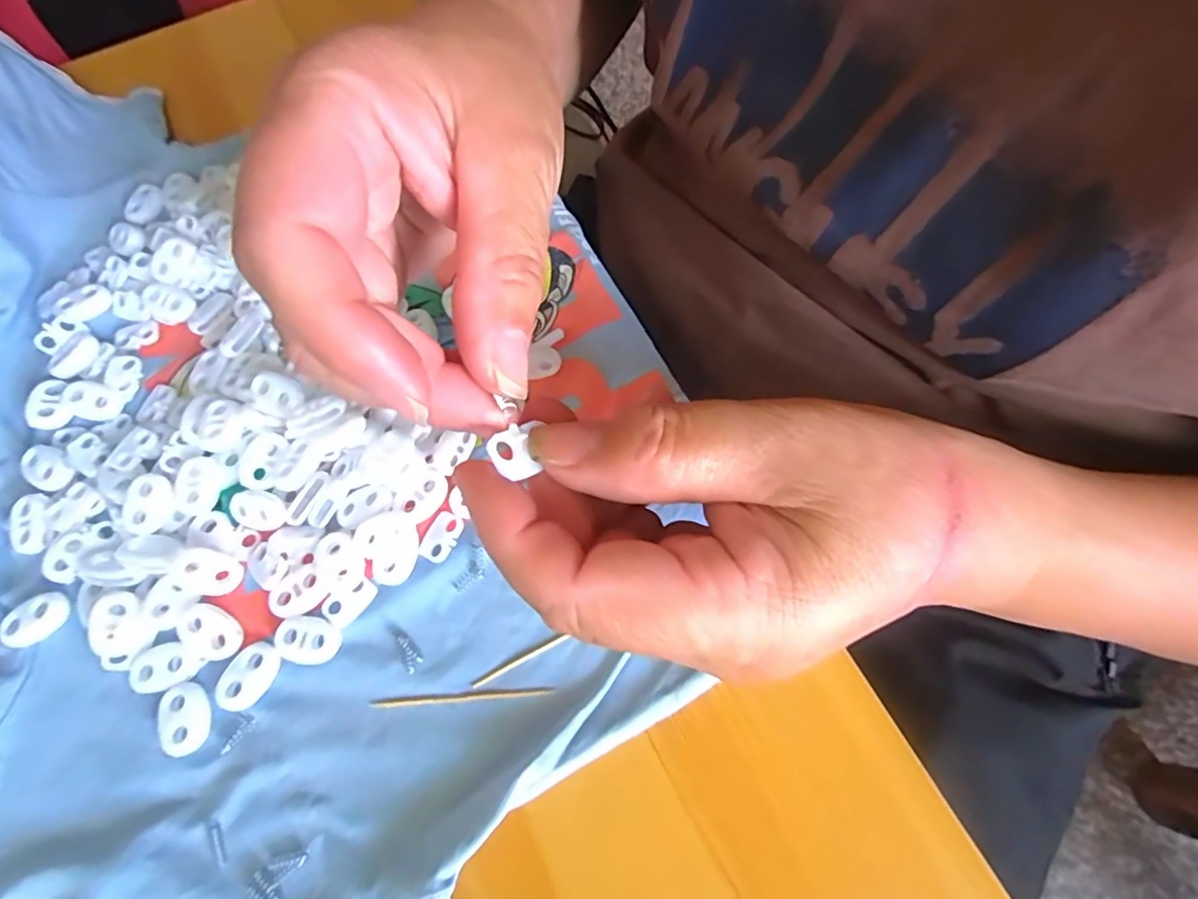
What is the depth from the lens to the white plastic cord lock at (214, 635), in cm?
20.3
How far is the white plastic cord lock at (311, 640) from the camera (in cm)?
20.3
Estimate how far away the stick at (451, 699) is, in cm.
19.5
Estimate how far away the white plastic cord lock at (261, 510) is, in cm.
21.7
